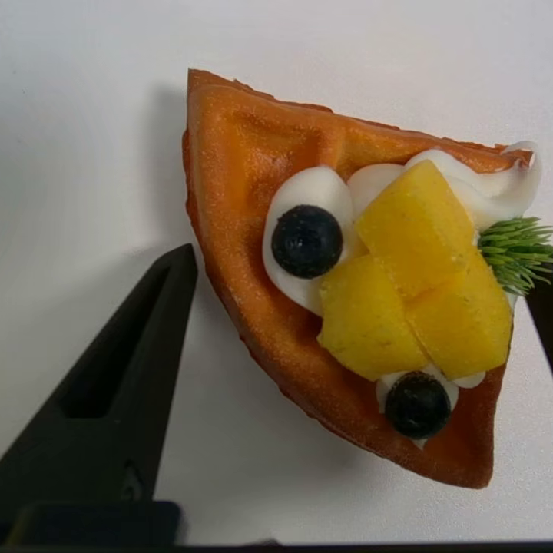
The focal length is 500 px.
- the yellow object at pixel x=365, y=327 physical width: 1.6 centimeters
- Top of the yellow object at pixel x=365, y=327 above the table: 5.2 centimeters
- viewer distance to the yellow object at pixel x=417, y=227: 8.5 centimeters
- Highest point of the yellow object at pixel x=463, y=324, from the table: 5.6 centimeters
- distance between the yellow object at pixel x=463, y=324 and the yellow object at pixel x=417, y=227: 1.9 centimeters
